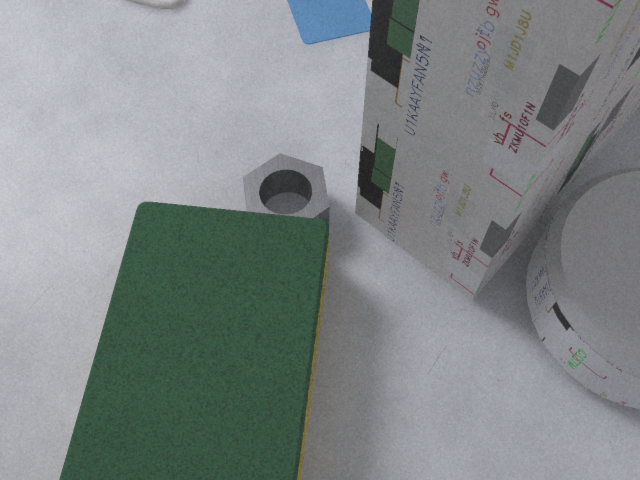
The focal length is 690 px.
<question>Depth estimate for pixel (59, 458), please. No need to be exact.</question>
<answer>around 9 inches</answer>
<question>Which one is closer to the lens, pixel (321, 239) or pixel (201, 201), in this image?</question>
<answer>pixel (321, 239)</answer>
<question>What's the range from the camera to pixel (238, 254)? No need to be exact.</question>
<answer>around 9 inches</answer>
<question>Camera distance of pixel (428, 315)? No need to be exact.</question>
<answer>around 10 inches</answer>
<question>Hey, which is nearer the camera, pixel (323, 339) or pixel (261, 447)?</question>
<answer>pixel (261, 447)</answer>
<question>Estimate, in the real 3D scene, the distance from pixel (59, 458) to pixel (428, 315). No need to be exact.</question>
<answer>around 6 inches</answer>
